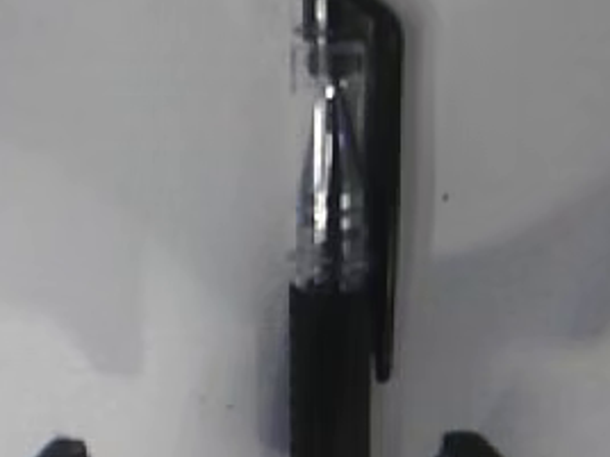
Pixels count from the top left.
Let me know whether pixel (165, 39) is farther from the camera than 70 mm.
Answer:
yes
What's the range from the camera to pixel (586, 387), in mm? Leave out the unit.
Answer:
144
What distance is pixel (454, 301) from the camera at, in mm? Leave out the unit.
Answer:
142
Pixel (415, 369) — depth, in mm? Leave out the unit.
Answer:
145
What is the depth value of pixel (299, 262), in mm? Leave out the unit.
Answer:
137
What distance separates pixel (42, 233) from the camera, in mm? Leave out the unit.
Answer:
143
